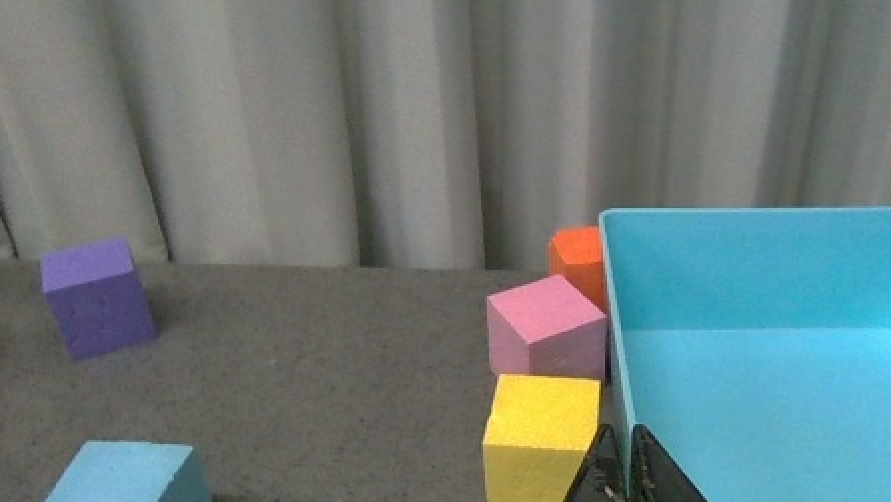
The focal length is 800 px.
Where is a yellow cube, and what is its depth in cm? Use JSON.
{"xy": [542, 427], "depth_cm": 42.6}
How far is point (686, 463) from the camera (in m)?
0.490
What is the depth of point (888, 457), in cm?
49.4
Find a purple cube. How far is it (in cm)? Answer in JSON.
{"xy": [92, 289], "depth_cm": 57.0}
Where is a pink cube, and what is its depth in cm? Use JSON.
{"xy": [546, 329], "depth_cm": 50.9}
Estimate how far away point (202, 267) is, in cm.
70.4
